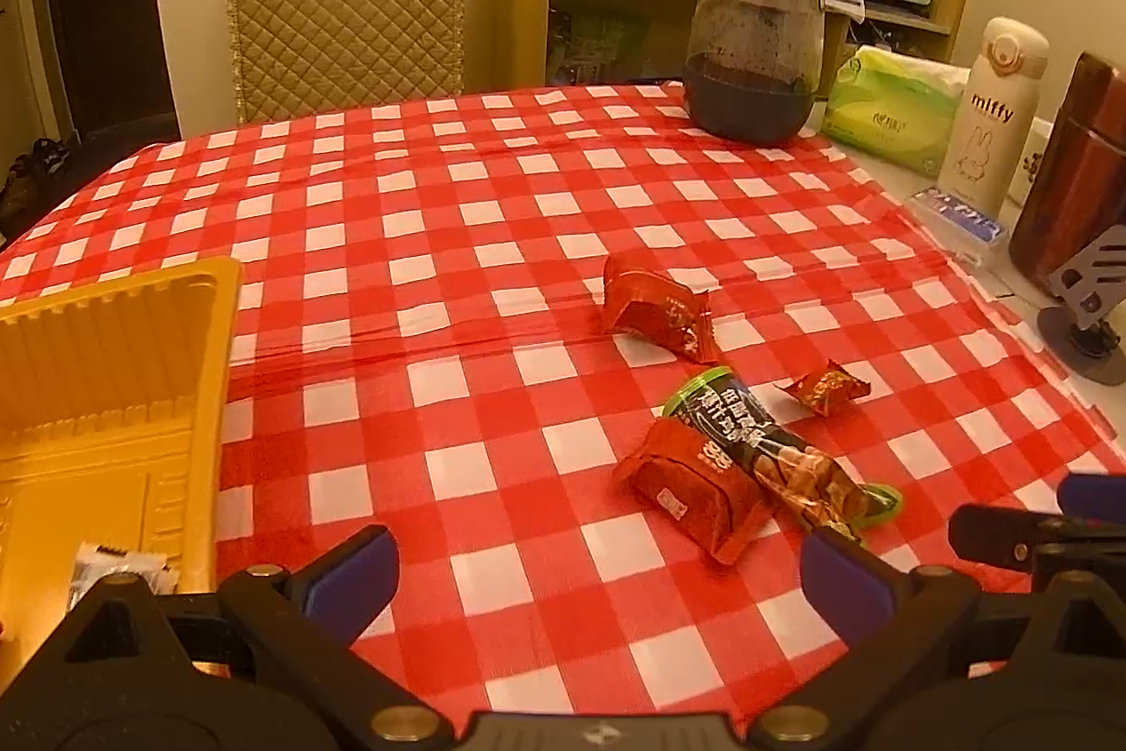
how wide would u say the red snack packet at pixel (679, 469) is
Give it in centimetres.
Around 3.6 cm across.
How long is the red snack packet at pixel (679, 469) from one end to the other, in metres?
Looks like 0.062 m.
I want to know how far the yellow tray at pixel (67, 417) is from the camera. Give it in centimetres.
I'd estimate 27.1 cm.
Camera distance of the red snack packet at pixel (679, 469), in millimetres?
Somewhere near 265 mm.
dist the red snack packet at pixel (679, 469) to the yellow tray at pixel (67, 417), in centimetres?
Around 31.9 cm, point to point.
